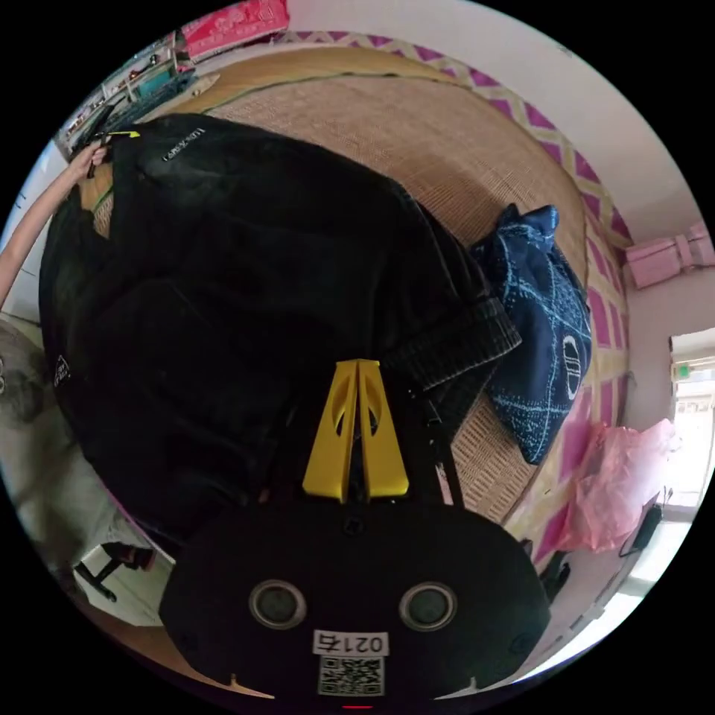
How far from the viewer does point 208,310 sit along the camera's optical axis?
0.537ft

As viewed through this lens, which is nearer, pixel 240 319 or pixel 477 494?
pixel 240 319

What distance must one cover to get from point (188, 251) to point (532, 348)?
1.316 ft

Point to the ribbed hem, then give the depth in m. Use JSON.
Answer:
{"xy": [454, 338], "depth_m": 0.193}

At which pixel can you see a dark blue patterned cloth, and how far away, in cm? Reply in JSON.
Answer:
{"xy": [547, 328], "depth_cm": 20.4}

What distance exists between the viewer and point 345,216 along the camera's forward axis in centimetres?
19.5

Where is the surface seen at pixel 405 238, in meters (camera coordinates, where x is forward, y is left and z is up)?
(0.197, -0.047, 0.131)

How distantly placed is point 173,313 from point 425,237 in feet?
0.861

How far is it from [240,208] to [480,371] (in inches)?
13.23

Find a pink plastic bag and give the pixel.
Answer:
[618,484]

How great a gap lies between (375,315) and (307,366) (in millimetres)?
83

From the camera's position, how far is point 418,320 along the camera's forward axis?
0.203m

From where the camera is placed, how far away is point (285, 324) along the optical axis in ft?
0.599

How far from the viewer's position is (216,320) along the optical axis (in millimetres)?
167

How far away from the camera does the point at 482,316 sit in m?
0.186

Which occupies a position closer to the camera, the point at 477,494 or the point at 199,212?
the point at 199,212

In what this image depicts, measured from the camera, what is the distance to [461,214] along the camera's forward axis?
0.271m

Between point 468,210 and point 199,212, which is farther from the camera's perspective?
point 468,210

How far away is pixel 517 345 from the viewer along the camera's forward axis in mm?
204

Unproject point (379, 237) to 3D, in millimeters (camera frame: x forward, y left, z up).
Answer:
(199, -19, 131)
